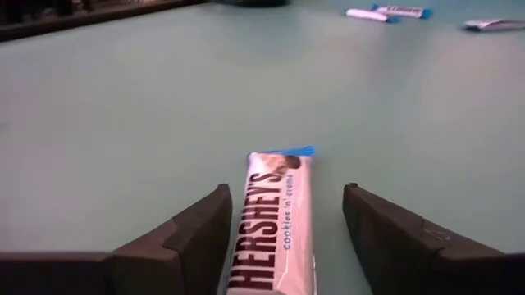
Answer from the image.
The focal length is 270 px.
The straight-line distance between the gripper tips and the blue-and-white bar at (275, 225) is 0.7 inches.
